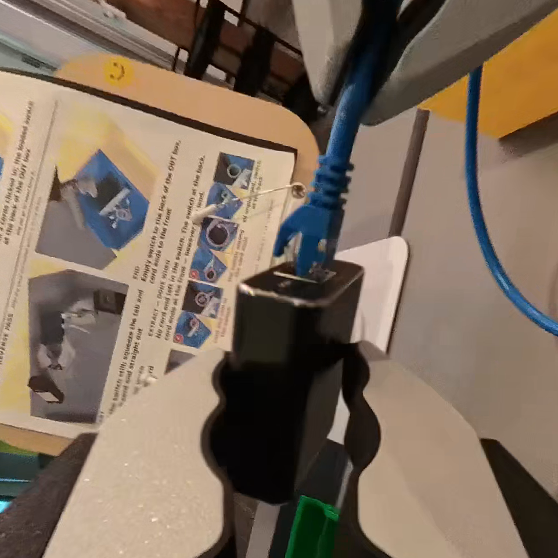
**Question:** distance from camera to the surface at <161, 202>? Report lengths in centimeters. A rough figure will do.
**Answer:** I'd estimate 43 centimeters.

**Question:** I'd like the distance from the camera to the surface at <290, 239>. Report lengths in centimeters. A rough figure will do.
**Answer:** Maybe 13 centimeters.

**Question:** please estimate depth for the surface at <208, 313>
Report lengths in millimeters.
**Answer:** Roughly 409 millimeters from the viewpoint.

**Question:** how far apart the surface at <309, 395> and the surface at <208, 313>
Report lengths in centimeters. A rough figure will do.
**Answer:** About 31 centimeters apart.

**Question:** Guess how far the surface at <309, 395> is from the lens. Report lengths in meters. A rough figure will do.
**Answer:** About 0.11 meters.

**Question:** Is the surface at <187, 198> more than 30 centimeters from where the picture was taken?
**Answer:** Yes.

